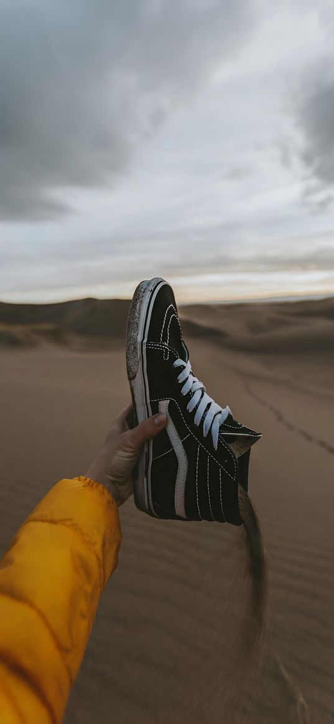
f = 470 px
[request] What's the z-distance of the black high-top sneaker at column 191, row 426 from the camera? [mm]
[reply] 560 mm.
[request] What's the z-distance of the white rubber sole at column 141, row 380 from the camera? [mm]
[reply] 565 mm.
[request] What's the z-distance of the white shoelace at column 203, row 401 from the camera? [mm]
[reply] 589 mm.
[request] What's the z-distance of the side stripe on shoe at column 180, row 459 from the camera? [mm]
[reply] 551 mm.
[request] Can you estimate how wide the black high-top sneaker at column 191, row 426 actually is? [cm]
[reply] 10.6 cm.
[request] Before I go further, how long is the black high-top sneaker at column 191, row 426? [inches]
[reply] 11.4 in.
